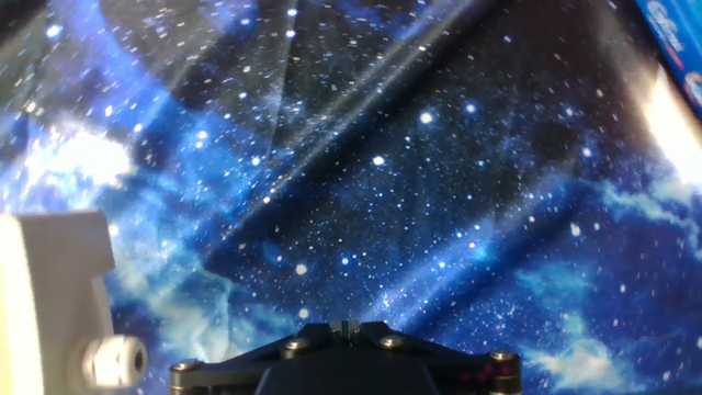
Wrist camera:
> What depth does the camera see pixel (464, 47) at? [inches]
About 16.8 inches
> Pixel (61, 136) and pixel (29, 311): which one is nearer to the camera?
Pixel (29, 311)
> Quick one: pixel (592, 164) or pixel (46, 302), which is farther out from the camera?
Pixel (592, 164)
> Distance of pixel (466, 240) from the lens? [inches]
About 16.9 inches
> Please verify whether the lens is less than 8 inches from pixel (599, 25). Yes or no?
No
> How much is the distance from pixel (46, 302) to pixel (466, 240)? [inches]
About 12.2 inches
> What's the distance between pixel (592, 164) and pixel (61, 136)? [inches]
About 18.0 inches
